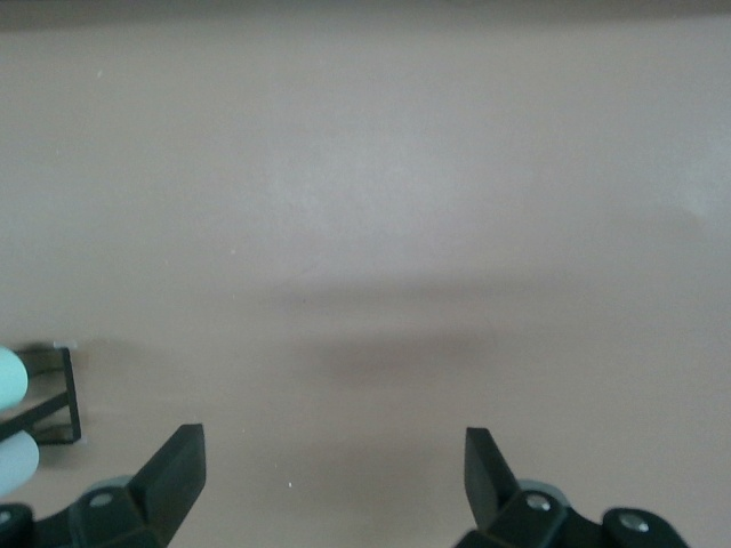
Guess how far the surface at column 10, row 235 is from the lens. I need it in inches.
22.5in
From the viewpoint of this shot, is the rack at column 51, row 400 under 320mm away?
No
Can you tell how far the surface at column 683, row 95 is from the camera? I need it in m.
0.548m
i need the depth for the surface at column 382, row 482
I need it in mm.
603mm
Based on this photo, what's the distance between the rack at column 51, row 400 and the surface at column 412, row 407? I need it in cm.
46.0cm
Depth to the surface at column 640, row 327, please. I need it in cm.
57.9cm
